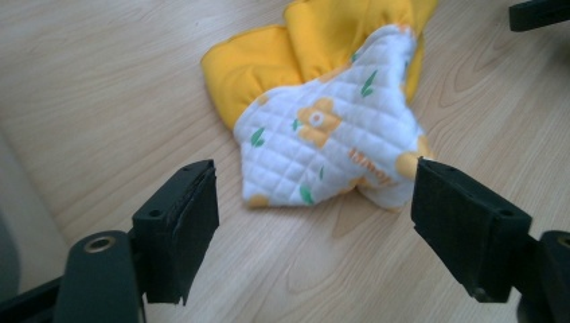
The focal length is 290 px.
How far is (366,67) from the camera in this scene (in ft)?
0.53

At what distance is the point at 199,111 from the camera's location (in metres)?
0.23

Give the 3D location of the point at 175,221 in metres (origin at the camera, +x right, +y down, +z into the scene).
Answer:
(-0.027, 0.014, 0.071)

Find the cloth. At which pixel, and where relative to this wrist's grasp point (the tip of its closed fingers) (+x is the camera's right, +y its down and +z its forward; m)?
(330, 143), offset (0.016, -0.018, 0.055)

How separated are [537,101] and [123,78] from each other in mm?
362

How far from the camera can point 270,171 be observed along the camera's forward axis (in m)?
0.18

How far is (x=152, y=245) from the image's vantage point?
6.8 centimetres

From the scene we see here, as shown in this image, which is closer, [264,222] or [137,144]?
[264,222]

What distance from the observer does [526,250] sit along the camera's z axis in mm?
68

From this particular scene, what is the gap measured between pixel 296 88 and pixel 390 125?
0.245 feet

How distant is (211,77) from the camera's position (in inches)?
8.59

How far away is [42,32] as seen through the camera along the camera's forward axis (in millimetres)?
259

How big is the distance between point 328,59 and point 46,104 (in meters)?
0.21

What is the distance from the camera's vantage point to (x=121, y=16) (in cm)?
27.8

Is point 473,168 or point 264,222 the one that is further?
point 473,168

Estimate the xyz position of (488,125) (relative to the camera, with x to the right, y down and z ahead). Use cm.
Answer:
(17.0, -3.0, 24.2)

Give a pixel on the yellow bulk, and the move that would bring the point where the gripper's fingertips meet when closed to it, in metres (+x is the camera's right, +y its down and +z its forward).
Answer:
(269, 74), offset (-0.021, -0.068, 0.090)

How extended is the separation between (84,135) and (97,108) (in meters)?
0.03

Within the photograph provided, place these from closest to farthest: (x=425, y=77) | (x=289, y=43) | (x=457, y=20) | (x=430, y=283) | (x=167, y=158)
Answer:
(x=430, y=283) < (x=167, y=158) < (x=289, y=43) < (x=425, y=77) < (x=457, y=20)
